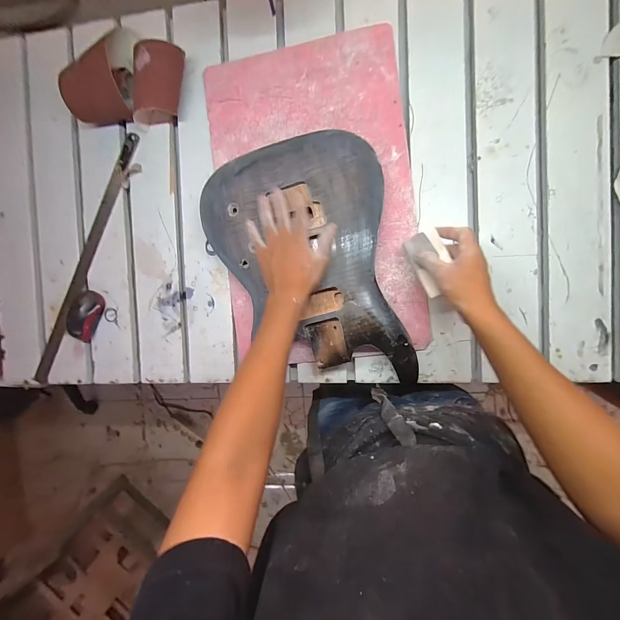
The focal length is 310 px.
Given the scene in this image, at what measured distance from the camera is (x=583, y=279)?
0.486 metres

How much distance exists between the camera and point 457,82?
1.644 ft

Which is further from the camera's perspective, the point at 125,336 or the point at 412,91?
the point at 125,336

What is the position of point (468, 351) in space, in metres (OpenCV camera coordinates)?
(0.266, 0.070, 0.515)

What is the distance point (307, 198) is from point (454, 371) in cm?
37.6

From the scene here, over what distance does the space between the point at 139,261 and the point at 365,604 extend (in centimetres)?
60.9

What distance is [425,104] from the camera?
1.672 ft

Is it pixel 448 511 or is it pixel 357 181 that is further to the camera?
pixel 357 181

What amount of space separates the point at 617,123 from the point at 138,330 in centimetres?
88.2

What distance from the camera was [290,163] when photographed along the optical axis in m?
0.489

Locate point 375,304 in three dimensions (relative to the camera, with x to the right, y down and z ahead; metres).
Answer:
(0.103, -0.009, 0.484)

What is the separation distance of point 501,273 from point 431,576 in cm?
44.4

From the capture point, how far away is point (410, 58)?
51.2cm

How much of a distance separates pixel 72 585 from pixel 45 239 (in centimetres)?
170.3

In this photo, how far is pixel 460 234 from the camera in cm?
42.6

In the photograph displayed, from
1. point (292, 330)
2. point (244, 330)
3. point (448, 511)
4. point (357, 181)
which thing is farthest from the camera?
point (244, 330)

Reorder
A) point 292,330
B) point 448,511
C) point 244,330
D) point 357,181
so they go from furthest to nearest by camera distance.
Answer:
point 244,330 > point 357,181 > point 292,330 > point 448,511

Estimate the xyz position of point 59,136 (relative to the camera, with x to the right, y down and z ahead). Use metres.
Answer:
(-0.477, -0.331, 0.584)

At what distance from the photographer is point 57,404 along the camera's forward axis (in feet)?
4.491

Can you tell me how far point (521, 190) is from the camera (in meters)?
0.495

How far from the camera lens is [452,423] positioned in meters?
0.438

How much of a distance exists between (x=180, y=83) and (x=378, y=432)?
0.665 m

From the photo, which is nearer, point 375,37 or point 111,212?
point 375,37
